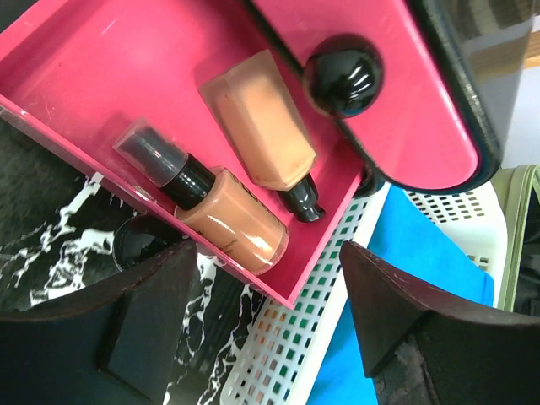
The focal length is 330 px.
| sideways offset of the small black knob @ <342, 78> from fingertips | right: 3 cm |
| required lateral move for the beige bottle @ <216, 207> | left |
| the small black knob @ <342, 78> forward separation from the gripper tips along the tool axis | 3 cm |
